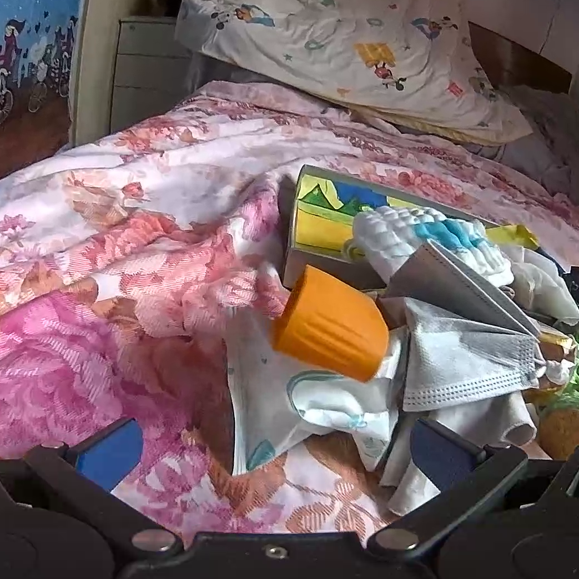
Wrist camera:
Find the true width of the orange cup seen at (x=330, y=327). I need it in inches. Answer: 1.8 in
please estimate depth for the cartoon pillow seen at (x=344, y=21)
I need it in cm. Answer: 101.7 cm
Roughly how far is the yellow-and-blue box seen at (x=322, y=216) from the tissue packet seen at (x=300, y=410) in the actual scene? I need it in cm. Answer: 34.8 cm
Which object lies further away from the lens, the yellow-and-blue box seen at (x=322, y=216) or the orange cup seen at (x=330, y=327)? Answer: the yellow-and-blue box
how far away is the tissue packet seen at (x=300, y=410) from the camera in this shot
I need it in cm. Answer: 18.1 cm
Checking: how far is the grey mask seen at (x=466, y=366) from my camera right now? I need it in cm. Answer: 19.4 cm
